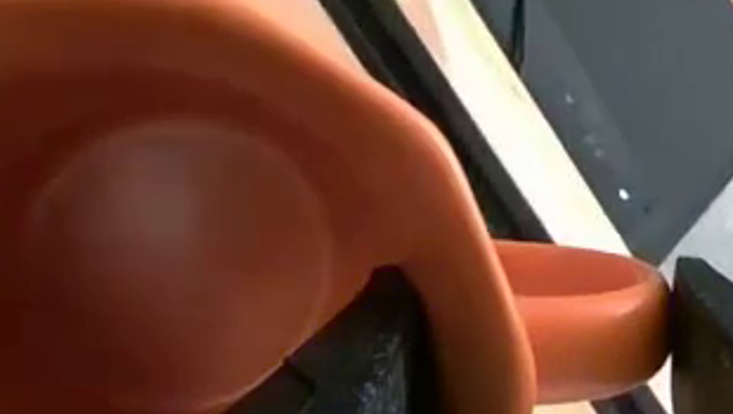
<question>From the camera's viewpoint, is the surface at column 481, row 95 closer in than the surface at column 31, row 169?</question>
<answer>No.</answer>
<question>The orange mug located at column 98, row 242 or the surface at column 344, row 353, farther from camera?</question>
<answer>The orange mug located at column 98, row 242.</answer>
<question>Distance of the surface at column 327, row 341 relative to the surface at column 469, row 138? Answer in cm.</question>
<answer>12.9 centimetres.</answer>
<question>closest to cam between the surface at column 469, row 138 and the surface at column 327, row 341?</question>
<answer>The surface at column 327, row 341.</answer>
